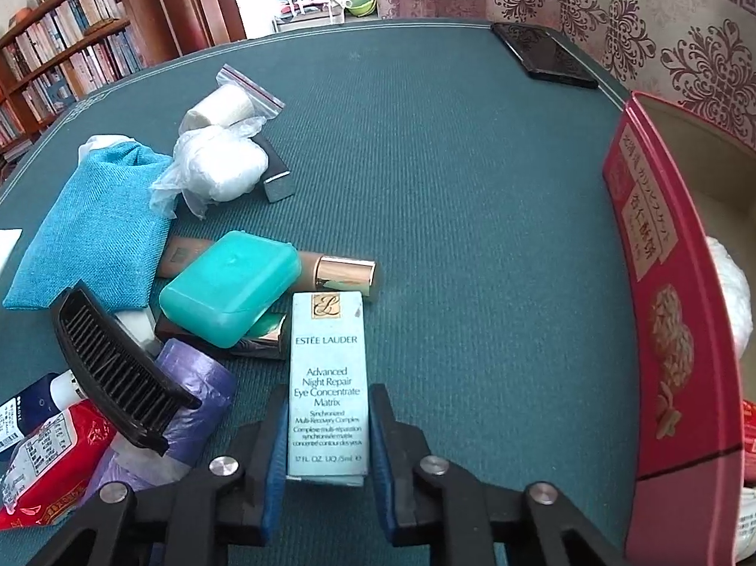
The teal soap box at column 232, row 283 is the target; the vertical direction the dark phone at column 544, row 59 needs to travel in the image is down.
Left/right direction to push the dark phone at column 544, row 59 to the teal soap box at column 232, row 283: left.
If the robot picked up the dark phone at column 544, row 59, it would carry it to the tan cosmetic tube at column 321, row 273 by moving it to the left in the frame.
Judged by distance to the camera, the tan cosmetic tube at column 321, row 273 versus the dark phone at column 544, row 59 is closer.
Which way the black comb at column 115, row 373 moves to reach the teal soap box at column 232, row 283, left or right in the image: right.
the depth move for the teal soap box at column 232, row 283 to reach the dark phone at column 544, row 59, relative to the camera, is farther
